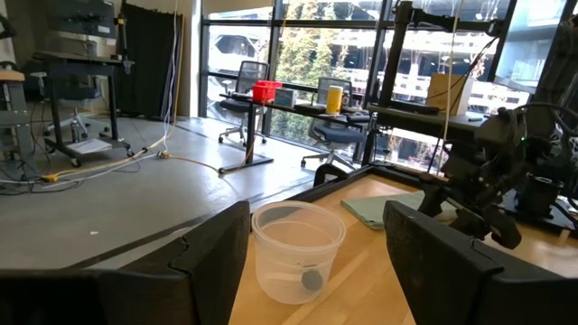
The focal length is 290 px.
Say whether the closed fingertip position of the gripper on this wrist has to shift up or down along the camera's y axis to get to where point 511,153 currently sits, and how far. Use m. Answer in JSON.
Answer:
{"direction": "up", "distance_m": 0.037}

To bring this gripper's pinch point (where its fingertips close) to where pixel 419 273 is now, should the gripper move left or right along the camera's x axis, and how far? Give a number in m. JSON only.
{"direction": "right", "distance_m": 0.026}

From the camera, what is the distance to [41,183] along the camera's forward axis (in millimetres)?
2271

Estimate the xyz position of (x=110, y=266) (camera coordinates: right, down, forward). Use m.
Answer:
(-0.942, 0.528, 1.505)

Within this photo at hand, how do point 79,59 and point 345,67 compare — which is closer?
point 79,59

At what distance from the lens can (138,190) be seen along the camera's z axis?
7.802 feet

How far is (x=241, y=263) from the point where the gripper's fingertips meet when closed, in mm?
33

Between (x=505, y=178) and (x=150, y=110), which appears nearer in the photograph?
(x=505, y=178)

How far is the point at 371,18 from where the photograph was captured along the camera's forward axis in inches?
128.39

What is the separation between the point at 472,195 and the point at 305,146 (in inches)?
130.03

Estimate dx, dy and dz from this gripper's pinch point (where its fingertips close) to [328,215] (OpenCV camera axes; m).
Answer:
(0.035, 0.043, 0.253)

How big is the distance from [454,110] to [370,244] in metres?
0.891

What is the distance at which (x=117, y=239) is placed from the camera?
1.729m

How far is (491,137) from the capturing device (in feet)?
1.479

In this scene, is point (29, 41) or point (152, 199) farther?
point (29, 41)

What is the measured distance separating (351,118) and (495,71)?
3.809 feet

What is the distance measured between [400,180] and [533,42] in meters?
0.764

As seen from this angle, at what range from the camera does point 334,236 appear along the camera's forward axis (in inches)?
13.51

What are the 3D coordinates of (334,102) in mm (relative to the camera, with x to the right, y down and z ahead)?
(324, -477, 2217)

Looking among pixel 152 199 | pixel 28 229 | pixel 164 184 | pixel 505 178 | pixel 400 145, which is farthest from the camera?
pixel 400 145

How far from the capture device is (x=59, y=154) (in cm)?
287.3

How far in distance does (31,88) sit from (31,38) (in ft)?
1.921

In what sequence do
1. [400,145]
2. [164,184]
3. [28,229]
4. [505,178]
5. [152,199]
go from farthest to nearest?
[400,145] > [164,184] > [152,199] > [28,229] > [505,178]

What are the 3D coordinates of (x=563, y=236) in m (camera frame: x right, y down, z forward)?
(0.540, 0.143, 0.575)

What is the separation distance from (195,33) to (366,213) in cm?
476.3

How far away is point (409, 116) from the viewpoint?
1059 mm

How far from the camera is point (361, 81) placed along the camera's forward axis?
344.8 cm
